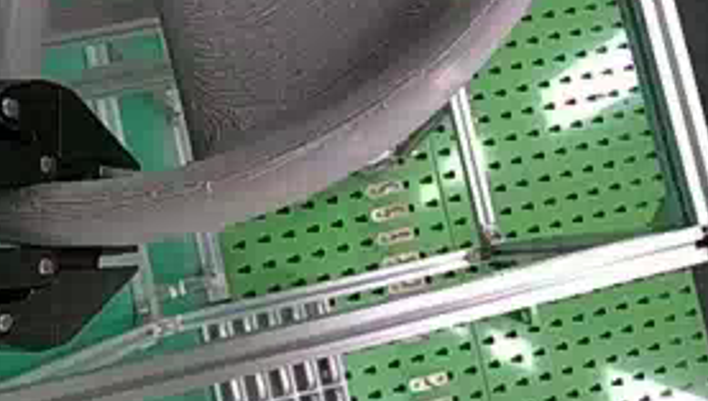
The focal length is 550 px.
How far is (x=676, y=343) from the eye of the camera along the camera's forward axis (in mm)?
1153

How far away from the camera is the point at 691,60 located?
1.300 metres

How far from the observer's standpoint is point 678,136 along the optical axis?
310mm

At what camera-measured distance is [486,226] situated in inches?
26.67

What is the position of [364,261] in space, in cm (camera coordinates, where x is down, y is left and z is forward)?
(12.5, -2.0, 111.5)

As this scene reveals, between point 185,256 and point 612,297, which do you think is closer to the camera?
point 185,256

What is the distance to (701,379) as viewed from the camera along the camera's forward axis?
1151 millimetres

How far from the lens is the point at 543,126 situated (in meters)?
1.174

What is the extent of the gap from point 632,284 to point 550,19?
598mm

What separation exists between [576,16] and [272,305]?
3.136 ft

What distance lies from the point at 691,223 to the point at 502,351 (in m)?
0.872

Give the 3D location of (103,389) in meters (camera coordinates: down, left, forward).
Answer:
(0.094, 0.125, 0.272)

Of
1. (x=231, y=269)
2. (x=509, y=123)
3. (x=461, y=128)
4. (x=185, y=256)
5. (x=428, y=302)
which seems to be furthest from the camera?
(x=509, y=123)

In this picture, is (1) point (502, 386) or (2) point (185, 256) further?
(1) point (502, 386)

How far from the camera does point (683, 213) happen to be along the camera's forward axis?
1.025 ft

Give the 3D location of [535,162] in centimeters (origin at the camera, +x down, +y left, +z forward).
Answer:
(-8.1, -38.3, 116.5)

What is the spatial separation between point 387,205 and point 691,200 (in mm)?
832

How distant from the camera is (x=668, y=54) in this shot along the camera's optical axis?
31.5cm

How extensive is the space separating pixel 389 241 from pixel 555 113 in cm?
45.2

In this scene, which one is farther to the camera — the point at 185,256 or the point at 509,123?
the point at 509,123

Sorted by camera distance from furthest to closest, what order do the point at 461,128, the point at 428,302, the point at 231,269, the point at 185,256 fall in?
the point at 231,269 → the point at 185,256 → the point at 461,128 → the point at 428,302

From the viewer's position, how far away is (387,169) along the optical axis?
3.698 ft

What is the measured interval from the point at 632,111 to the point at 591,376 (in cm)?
57.7
